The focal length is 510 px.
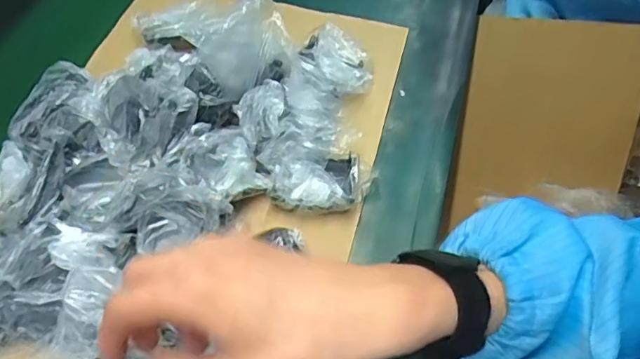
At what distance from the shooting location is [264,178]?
0.426 m

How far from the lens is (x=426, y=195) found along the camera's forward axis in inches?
17.40

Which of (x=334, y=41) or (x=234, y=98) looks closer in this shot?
(x=234, y=98)

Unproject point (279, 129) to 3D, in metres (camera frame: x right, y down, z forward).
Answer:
(-0.033, -0.041, 0.421)

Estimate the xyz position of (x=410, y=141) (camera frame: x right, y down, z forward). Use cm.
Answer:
(8.5, -3.5, 47.7)

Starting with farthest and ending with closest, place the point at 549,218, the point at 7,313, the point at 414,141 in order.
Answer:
1. the point at 414,141
2. the point at 7,313
3. the point at 549,218

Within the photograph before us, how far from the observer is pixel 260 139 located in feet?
1.371

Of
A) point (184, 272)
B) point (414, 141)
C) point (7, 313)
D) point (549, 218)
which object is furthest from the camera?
point (414, 141)

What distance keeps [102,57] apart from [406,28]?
12.98 inches

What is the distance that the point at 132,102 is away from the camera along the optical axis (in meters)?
0.397

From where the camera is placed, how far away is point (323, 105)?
1.382 ft

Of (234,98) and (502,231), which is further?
(234,98)

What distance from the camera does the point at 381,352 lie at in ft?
0.779

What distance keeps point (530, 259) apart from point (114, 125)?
0.319 metres

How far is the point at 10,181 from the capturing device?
0.374 meters

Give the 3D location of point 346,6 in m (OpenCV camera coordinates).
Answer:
(0.032, -0.207, 0.614)

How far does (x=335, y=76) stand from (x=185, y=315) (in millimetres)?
301

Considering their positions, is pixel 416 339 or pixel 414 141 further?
pixel 414 141

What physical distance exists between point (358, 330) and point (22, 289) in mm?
247

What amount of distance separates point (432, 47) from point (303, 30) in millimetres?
140

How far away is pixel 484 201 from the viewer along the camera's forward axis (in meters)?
0.767

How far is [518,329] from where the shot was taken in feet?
0.874
